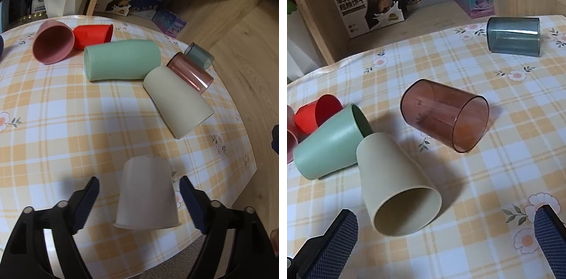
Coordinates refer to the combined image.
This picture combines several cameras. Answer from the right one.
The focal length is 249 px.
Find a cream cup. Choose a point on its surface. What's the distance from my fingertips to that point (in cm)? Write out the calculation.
Where the fingertips would meet: at (445, 216), depth ~ 12.9 cm
Cream cup: at (398, 186), depth ~ 21.1 cm
Ahead = object depth - fingertip depth = 21.1 - 12.9 = 8.2 cm
Right of the fingertips ~ -4.0 cm
Down from the fingertips ~ -0.3 cm
Total distance = sqrt(ahead**2 + right**2 + down**2) = sqrt(8.2**2 + (-4.0)**2 + (-0.3)**2) = 9.1 cm
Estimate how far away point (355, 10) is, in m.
0.597
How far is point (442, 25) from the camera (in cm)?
59.8
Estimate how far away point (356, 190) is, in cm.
30.2
